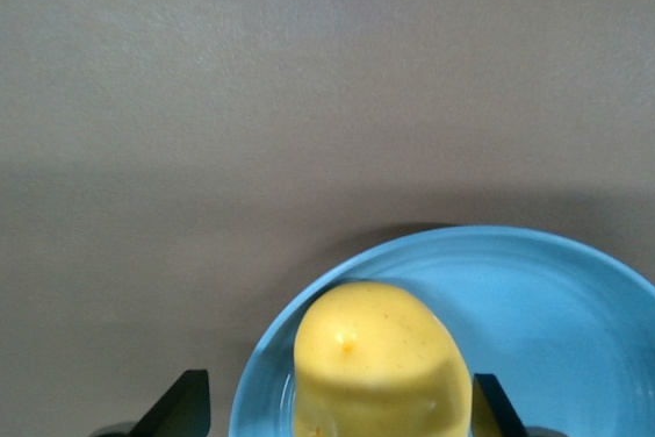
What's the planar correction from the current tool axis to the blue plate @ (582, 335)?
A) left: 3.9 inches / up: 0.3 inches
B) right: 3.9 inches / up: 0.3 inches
B) right: 3.9 inches / up: 0.3 inches
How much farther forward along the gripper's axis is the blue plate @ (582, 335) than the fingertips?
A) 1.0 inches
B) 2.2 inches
A) 1.0 inches
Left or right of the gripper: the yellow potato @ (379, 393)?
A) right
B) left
A) right
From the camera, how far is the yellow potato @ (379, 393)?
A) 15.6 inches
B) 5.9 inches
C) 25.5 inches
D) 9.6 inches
B) 5.9 inches
